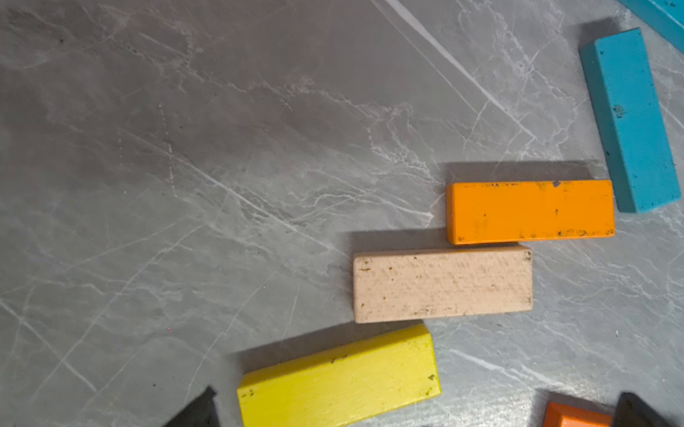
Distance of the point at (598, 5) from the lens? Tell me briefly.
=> Around 0.196 metres.
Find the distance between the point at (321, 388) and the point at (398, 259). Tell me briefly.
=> Around 0.063 metres, point to point.
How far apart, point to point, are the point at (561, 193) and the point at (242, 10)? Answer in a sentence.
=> It comes to 0.175 metres.
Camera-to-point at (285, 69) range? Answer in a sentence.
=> The depth is 0.199 metres.
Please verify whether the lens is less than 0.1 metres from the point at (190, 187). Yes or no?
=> No
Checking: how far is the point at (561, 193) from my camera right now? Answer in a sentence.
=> It's about 0.185 metres away.
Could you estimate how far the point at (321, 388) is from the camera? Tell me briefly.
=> 0.190 metres or so.
